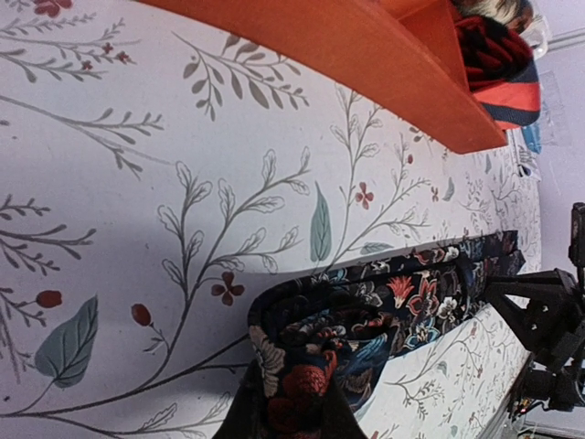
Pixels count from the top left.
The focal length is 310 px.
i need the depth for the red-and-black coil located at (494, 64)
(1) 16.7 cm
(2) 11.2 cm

(1)

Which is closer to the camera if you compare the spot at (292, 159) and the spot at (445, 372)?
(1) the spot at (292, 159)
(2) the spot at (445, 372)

(1)

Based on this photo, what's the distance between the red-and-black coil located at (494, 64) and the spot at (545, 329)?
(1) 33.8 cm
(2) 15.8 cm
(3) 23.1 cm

(3)

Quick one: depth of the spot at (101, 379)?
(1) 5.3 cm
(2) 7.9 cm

(2)

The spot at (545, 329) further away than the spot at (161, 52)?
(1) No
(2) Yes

(2)

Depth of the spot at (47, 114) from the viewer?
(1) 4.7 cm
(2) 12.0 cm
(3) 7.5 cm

(3)

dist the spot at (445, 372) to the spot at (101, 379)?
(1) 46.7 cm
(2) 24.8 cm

(2)

